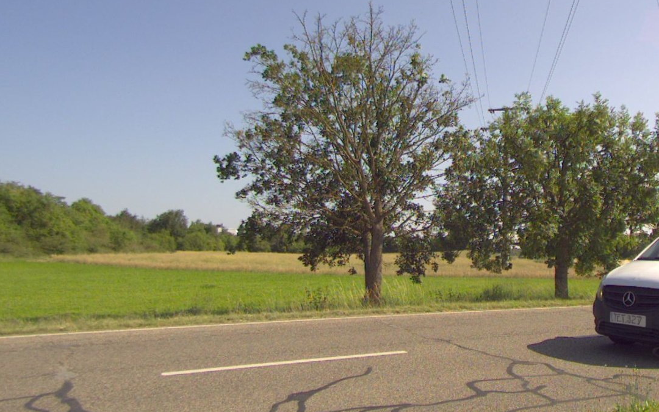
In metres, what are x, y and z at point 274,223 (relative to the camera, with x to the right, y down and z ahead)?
(-1.27, 0.41, 14.75)

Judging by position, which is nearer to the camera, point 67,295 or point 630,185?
point 630,185

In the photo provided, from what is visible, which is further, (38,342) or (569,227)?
(569,227)

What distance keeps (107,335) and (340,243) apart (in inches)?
388

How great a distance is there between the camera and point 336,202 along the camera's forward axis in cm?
1497

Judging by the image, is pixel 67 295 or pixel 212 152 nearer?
pixel 212 152

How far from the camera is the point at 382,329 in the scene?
30.3 feet

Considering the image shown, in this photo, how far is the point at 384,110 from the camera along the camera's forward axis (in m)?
14.1

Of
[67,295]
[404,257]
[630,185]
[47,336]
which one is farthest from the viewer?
[67,295]

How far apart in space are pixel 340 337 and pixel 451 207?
1080 centimetres

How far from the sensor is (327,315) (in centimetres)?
1053

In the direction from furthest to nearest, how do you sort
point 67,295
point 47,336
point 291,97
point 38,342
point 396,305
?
1. point 67,295
2. point 291,97
3. point 396,305
4. point 47,336
5. point 38,342

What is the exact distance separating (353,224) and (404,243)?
4.76ft

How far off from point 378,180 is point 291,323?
5561 millimetres

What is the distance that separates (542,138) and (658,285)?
7811 mm

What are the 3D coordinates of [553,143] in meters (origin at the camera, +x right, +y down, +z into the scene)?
(5.96, -1.63, 15.44)

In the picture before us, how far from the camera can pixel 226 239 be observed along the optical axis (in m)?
14.7

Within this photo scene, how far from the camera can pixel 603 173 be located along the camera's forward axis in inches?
608

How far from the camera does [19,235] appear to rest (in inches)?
3072

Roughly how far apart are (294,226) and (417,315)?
16.7 feet

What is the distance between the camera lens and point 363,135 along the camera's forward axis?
15.6 metres

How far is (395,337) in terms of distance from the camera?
856 cm

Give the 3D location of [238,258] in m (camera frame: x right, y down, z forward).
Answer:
(-8.51, 4.87, 59.17)
